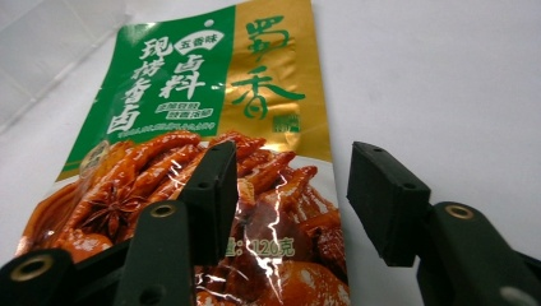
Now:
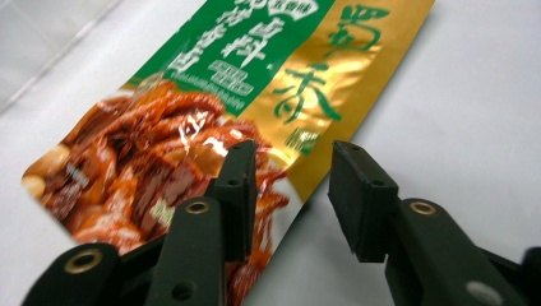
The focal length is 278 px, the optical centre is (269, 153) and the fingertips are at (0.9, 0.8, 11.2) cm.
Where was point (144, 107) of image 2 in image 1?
[108, 176]
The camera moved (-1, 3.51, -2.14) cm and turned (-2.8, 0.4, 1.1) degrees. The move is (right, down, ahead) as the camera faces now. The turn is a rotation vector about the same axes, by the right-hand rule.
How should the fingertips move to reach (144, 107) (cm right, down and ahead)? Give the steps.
Same point in image 1: (108, 176)
Lens distortion: small
Corrected for the turn = (108, 176) rotated by (2.8, -0.4, -1.1) degrees = (106, 166)
Parallax in y = 166 − 107 = 59 px
Pixels from centre = 166 − 153 = 13 px
Depth = (focal length × move down − pixels from centre × move ahead) ÷ parallax = (278 × 3.51 − 13 × (-2.14)) ÷ 59 = (975.78 − (-27.82)) ÷ 59 = 1003.6 ÷ 59 = 17.0 cm
Right of the camera = (x − centre x) × depth ÷ focal length = (144 − 269) × 17.0 ÷ 278 = -7.6 cm
Down from the camera = (y − centre y) × depth ÷ focal length = (107 − 153) × 17.0 ÷ 278 = -2.8 cm
From the fingertips = (right, down, depth) − fingertips = (-7.6, -2.8, 17.0) − (0.9, 0.8, 11.2) = (-8.5, -3.6, 5.8) cm
Is that point where the fingertips would close? no
